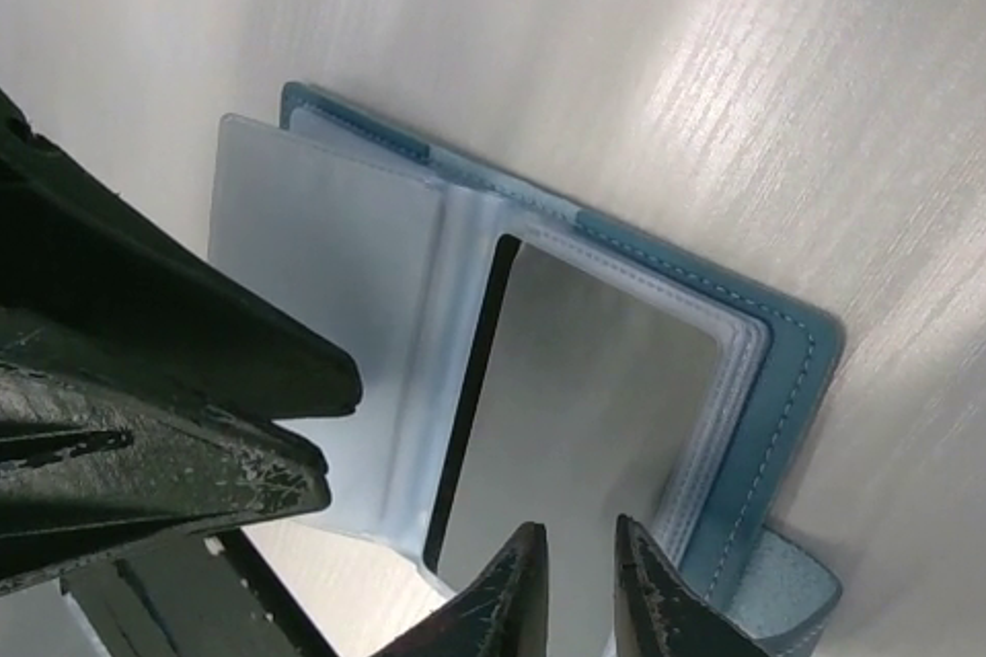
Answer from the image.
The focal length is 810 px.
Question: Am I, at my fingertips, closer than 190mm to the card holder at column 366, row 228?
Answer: yes

